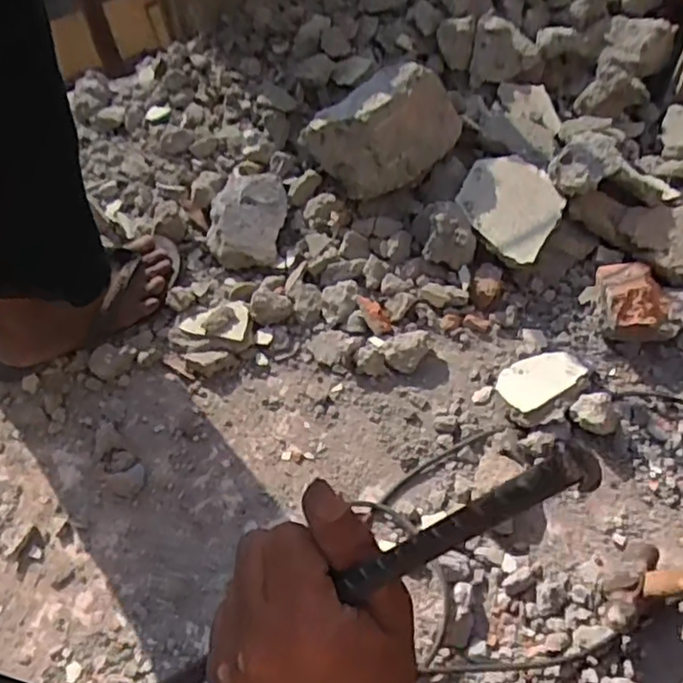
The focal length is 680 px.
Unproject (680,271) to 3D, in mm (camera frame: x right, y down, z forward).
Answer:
(420, -86, 831)

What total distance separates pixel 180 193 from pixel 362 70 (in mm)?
324

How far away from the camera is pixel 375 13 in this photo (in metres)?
1.041

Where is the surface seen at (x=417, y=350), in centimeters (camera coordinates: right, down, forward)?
(9.1, 1.0, 81.2)

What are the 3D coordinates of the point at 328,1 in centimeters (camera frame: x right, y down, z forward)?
(-2.0, -53.3, 108.1)

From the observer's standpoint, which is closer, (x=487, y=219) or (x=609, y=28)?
(x=487, y=219)

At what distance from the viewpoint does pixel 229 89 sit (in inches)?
41.80

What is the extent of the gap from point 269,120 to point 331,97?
0.109 meters

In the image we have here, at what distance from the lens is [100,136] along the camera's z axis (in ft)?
3.577

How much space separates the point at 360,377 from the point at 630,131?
0.541m

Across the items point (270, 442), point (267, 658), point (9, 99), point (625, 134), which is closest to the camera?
point (267, 658)

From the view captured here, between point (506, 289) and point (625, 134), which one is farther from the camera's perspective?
point (625, 134)

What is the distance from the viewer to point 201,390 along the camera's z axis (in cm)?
82.7

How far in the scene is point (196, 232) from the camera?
0.956 m

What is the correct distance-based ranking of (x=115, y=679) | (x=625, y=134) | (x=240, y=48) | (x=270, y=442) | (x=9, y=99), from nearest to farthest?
(x=9, y=99)
(x=115, y=679)
(x=270, y=442)
(x=625, y=134)
(x=240, y=48)

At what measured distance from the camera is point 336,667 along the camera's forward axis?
0.260 meters

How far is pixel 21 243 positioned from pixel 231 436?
0.304m

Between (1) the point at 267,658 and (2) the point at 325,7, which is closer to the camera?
(1) the point at 267,658

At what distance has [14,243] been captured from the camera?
622 millimetres

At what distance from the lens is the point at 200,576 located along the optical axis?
0.695 metres

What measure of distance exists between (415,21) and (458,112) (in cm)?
18.9

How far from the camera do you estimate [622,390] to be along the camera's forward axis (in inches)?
30.52

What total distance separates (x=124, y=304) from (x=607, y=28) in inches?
32.47
